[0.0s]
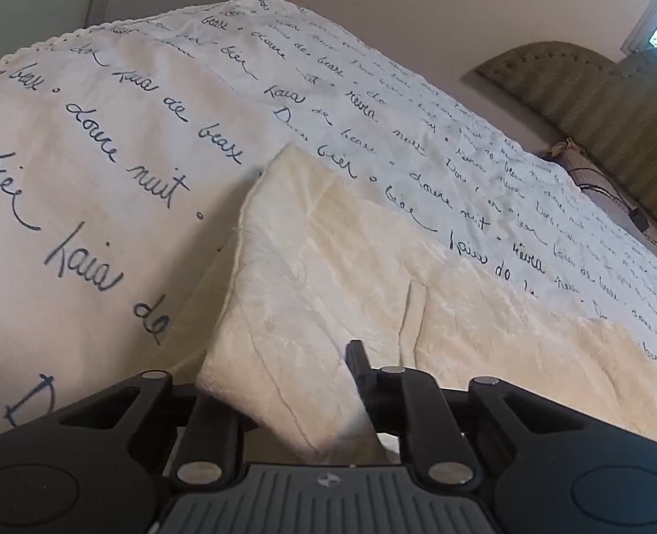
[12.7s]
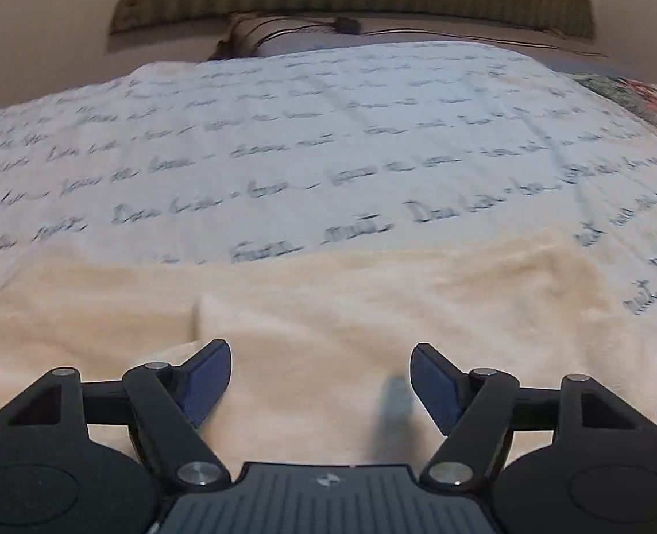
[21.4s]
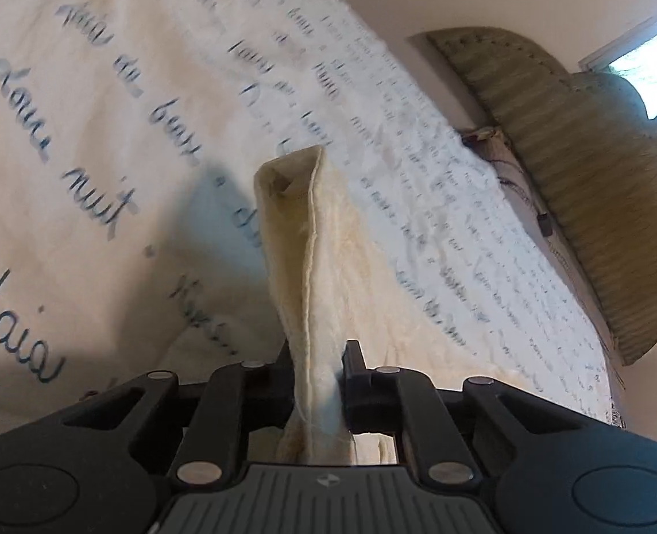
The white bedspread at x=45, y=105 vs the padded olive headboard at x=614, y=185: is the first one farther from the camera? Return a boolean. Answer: false
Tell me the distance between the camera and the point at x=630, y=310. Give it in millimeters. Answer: 1826 millimeters
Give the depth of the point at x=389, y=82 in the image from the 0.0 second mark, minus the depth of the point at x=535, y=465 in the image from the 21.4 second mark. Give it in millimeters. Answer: 477 millimeters
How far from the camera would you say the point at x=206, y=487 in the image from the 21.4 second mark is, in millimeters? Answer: 60 millimeters
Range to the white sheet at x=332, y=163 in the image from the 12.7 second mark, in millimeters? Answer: 340 millimeters
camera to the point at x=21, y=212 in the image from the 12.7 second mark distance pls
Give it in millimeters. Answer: 277 millimeters
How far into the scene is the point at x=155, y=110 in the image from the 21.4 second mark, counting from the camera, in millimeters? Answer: 196 millimeters
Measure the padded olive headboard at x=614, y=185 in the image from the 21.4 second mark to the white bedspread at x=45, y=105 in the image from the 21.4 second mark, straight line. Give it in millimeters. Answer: 1784 millimeters
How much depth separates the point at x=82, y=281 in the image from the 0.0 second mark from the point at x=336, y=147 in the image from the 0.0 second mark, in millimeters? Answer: 177 millimeters
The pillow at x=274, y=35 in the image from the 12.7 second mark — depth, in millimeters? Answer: 940 millimeters
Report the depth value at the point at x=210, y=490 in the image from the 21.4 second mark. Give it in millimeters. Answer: 60 millimeters
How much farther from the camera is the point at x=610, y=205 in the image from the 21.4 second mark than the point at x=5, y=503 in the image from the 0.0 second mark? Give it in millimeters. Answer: 1417 millimeters
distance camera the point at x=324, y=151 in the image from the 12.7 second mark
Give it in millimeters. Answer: 354 millimeters
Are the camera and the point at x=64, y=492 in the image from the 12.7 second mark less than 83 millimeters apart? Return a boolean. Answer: true
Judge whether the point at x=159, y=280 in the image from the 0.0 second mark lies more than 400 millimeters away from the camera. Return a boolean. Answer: false
